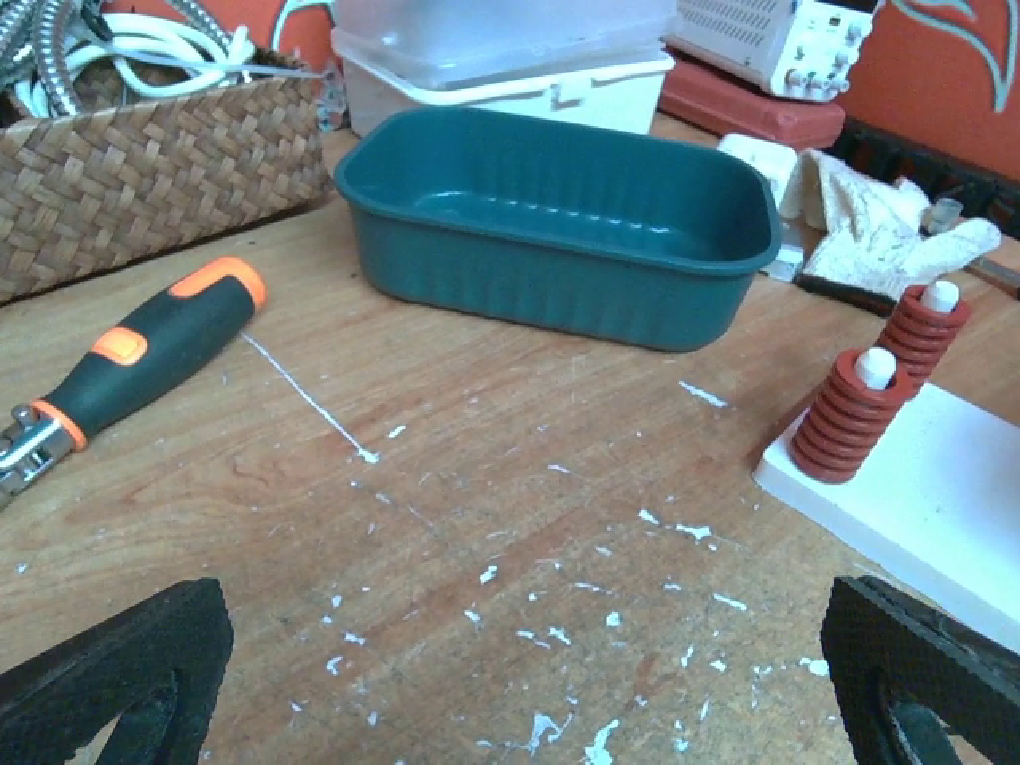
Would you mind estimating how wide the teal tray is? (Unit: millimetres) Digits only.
222

